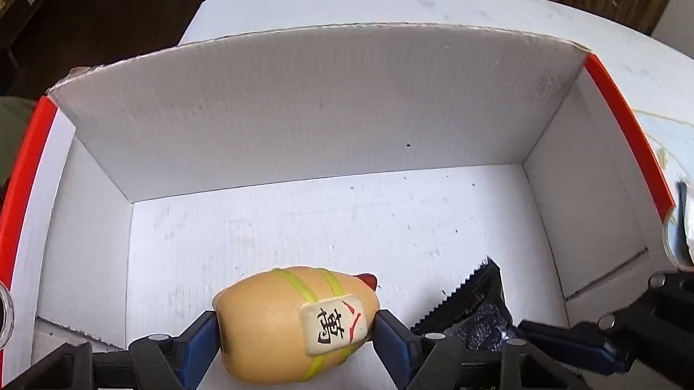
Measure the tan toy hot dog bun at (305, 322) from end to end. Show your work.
Actual span: about 6.0 cm
Opposite edges: (220, 334), (374, 313)
Span in pixels = sqrt((374 - 220)^2 + (334 - 313)^2) = 155 px
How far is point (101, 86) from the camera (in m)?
0.150
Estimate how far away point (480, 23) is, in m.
0.308
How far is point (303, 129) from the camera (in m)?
0.195
